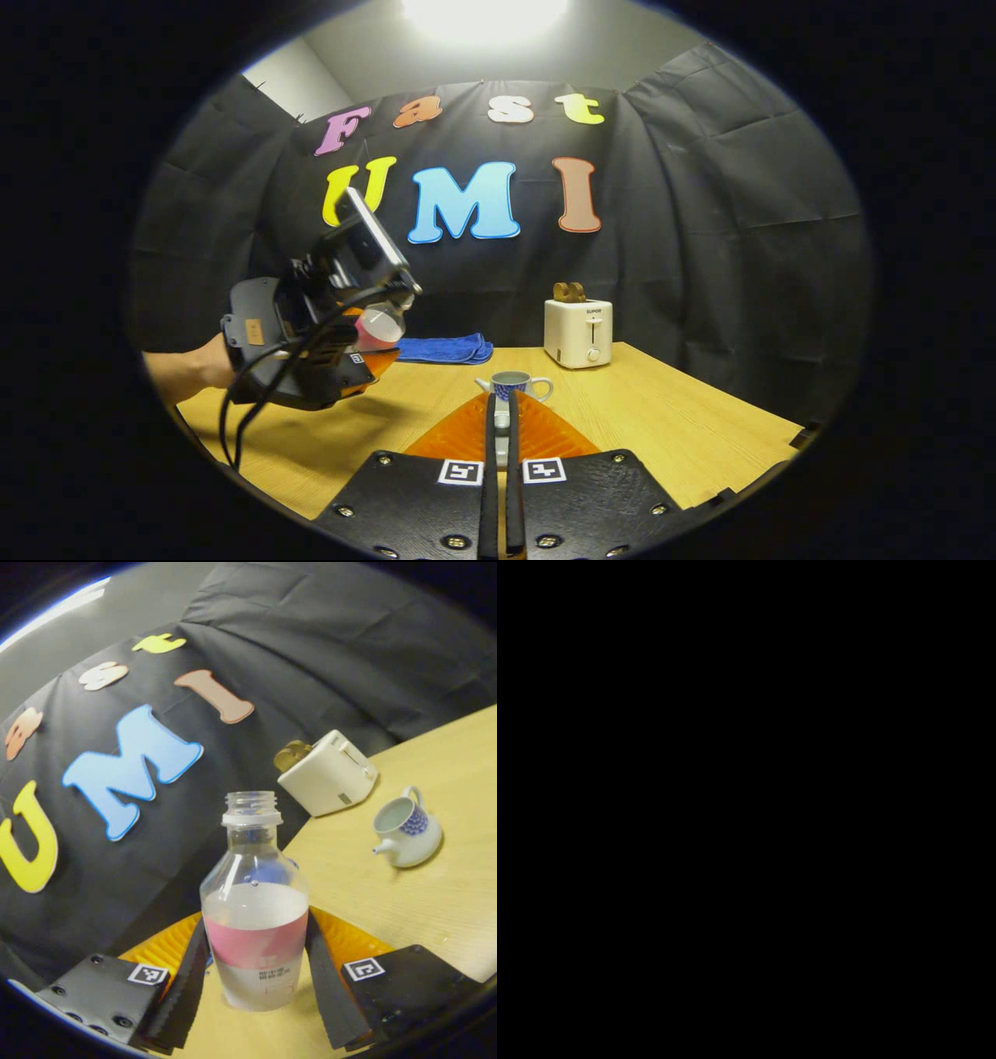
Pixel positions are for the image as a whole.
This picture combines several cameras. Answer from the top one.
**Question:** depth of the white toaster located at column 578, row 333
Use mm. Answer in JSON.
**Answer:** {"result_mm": 499}

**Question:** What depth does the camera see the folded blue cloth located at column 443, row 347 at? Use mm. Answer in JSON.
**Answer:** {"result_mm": 641}

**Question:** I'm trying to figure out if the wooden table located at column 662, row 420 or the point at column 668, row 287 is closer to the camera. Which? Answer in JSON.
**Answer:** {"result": "wooden table located at column 662, row 420"}

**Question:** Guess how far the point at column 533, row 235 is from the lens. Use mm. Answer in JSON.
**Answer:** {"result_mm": 738}

